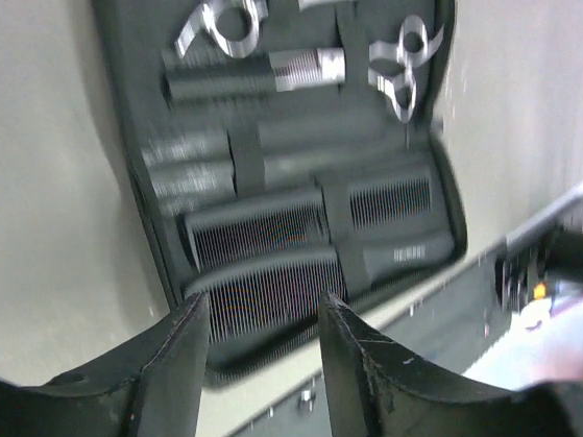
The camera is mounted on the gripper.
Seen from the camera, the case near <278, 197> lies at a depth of 21.9 centimeters.
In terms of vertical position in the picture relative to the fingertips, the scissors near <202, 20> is further up.
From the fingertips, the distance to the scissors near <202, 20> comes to 13.3 centimeters.
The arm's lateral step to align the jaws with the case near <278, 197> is 0.8 centimeters to the right.
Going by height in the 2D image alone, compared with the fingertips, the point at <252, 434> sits lower.
